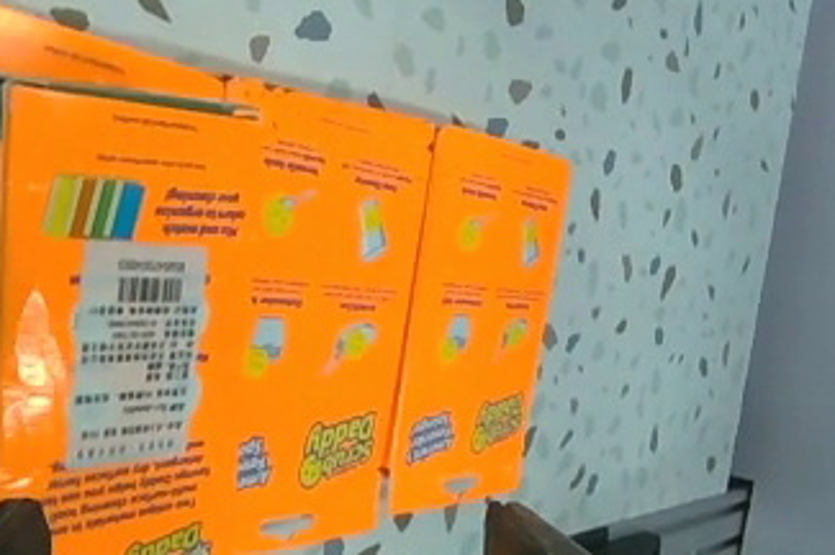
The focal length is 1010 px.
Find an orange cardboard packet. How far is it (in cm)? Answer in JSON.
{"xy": [497, 196], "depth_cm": 40.4}
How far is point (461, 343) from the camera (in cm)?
40.4
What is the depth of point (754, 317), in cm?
79.4
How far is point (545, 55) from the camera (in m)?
0.498
